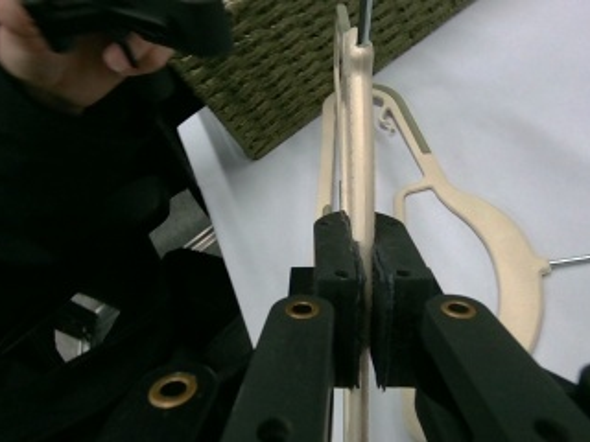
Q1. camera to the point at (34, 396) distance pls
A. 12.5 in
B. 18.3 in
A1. A.

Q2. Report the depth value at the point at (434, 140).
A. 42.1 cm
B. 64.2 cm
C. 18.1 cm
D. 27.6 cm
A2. D.

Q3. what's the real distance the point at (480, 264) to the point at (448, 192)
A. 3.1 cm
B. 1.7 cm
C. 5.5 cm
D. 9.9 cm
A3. C.

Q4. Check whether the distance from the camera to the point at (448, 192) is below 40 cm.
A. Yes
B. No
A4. A.

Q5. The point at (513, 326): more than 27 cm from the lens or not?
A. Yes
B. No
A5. B.

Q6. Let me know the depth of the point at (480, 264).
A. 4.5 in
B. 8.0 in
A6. B.

